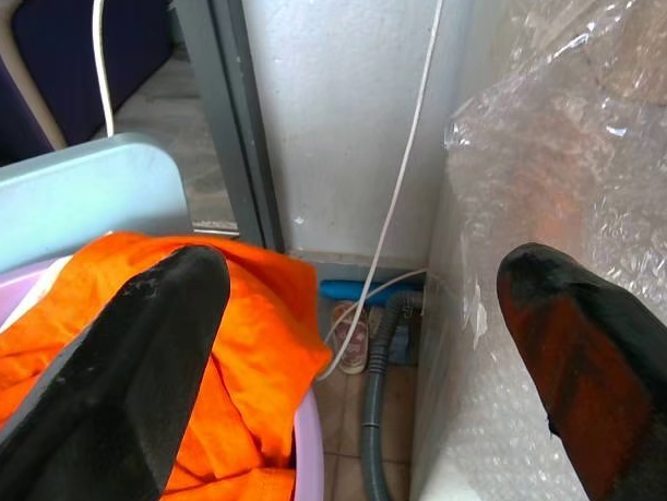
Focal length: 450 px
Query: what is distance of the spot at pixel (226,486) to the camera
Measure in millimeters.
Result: Looks like 261 mm.
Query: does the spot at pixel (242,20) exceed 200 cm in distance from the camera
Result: no
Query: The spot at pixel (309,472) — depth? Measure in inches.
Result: 9.0 in from the camera.
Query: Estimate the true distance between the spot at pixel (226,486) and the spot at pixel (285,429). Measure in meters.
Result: Approximately 0.054 m.
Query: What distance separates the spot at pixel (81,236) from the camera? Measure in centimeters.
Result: 36.1 cm.
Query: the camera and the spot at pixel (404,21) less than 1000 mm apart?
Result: yes
